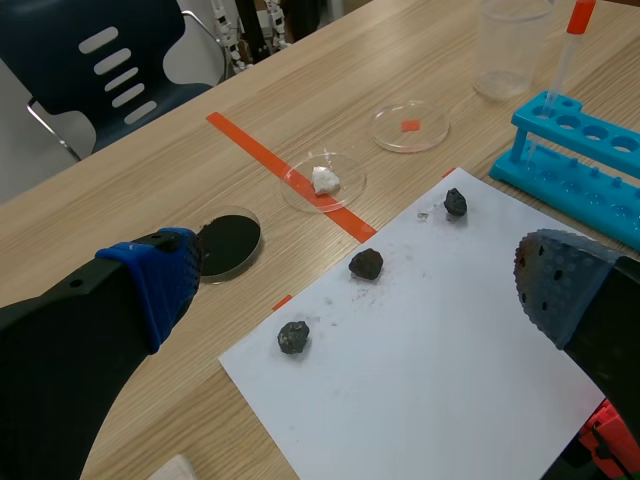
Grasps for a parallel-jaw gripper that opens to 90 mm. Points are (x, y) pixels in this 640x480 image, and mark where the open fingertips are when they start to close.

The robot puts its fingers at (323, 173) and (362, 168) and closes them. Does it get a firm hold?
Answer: No

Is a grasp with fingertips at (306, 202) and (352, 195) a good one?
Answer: No

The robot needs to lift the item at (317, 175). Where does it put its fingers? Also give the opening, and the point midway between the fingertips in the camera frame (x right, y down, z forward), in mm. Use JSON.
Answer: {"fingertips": [[304, 187], [347, 177]], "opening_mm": 48, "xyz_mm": [2, -69, 420]}

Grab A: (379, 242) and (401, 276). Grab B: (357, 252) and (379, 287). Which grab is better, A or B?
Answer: B

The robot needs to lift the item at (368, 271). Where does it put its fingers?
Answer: [[357, 240], [375, 300]]

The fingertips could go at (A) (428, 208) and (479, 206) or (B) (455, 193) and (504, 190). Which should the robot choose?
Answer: A

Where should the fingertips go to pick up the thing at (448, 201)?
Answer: [[431, 211], [474, 206]]

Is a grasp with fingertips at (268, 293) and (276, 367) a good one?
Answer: No

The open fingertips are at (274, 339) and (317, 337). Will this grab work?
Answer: Yes

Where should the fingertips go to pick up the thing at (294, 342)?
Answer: [[268, 356], [322, 326]]

